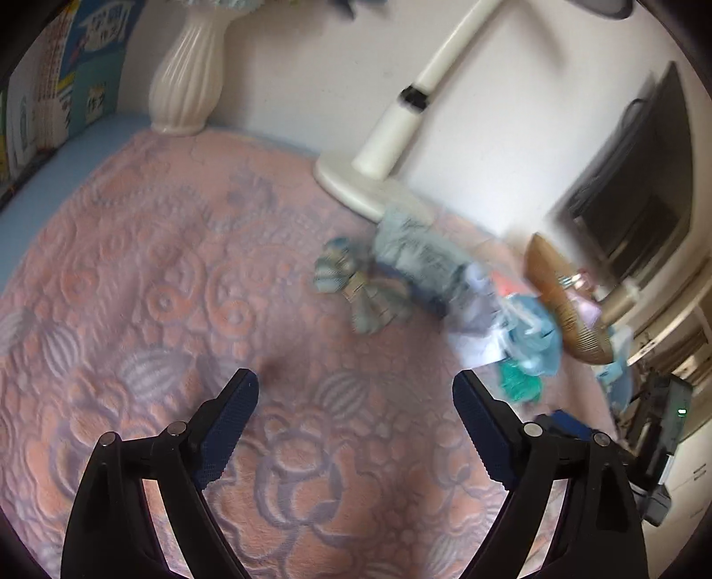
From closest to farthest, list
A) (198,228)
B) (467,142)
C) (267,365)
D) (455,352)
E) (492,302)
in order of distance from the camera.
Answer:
(267,365)
(198,228)
(492,302)
(455,352)
(467,142)

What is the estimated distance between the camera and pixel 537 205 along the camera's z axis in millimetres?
472

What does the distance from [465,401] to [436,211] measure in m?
0.344

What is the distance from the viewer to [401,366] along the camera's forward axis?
0.172 m

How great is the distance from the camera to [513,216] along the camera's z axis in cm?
49.3

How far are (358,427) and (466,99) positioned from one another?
434 mm

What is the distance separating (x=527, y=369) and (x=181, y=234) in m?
0.271

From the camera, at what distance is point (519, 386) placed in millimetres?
196

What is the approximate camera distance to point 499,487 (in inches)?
5.56

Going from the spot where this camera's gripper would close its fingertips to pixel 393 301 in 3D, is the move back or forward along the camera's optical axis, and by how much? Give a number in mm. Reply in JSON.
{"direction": "forward", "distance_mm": 60}

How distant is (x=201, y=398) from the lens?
102 mm

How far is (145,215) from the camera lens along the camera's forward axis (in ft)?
0.448

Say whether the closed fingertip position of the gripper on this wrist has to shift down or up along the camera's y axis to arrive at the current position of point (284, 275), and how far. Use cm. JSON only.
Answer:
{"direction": "up", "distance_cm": 4.9}

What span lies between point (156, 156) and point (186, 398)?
0.215m

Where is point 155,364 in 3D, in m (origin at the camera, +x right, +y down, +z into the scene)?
(-0.089, 0.031, 0.098)

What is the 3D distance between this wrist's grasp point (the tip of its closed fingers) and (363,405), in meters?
0.027

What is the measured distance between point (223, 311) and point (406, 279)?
134mm

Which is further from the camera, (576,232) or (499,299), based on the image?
(576,232)

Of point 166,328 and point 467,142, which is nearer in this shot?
point 166,328

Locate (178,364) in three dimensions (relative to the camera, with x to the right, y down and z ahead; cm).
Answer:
(-8.0, 3.1, 10.5)

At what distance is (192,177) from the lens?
179mm

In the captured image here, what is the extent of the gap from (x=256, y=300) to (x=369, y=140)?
25.5 cm

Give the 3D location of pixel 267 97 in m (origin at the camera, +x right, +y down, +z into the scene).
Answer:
(-0.113, -0.264, 0.279)

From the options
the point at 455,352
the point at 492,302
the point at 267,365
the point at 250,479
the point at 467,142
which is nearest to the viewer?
the point at 250,479

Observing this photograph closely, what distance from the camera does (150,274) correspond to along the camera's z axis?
119mm

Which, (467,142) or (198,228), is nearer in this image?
(198,228)

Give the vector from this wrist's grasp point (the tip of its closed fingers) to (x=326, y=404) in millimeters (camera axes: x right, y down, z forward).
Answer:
(-13, 20, 2)
